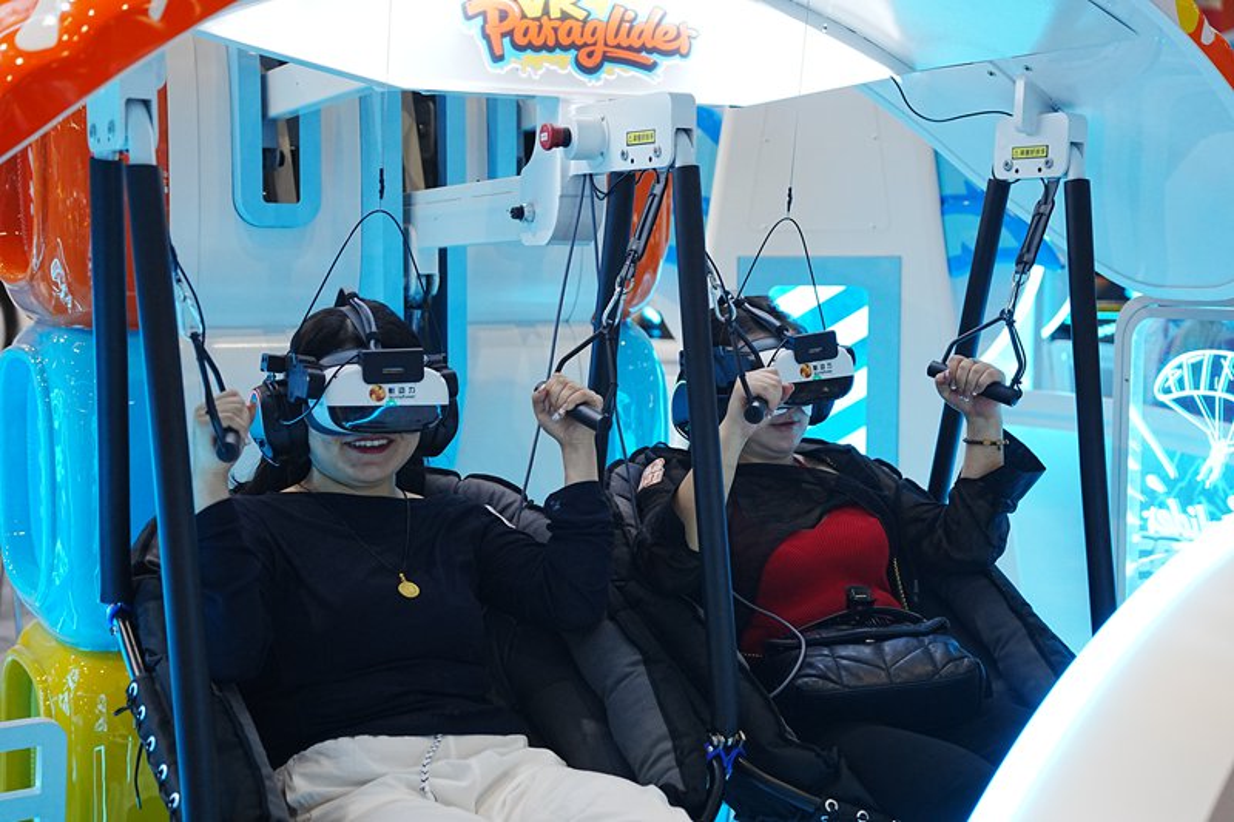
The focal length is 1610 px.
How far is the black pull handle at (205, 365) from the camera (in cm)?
204.9
